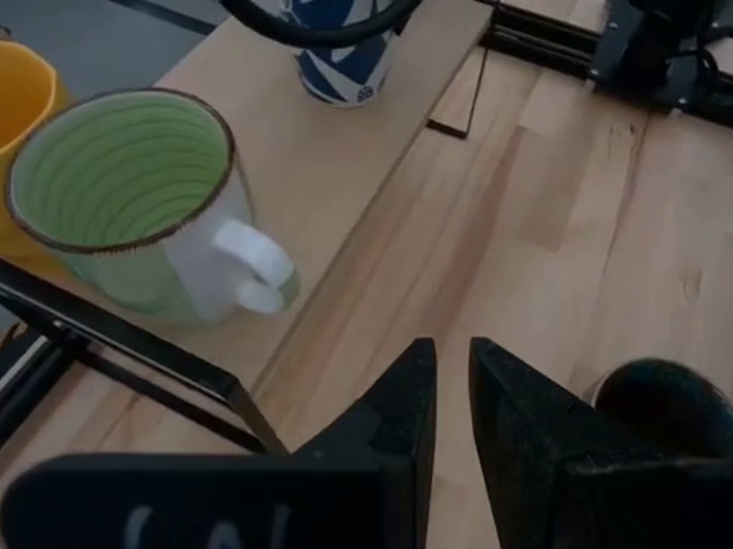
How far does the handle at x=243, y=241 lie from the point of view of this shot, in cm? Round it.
20 centimeters
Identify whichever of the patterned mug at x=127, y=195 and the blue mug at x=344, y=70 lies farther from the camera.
The blue mug
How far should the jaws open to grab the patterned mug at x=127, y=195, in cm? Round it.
7 centimeters
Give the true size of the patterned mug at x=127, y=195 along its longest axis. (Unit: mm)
106 millimeters
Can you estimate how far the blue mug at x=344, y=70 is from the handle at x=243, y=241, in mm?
183 millimeters
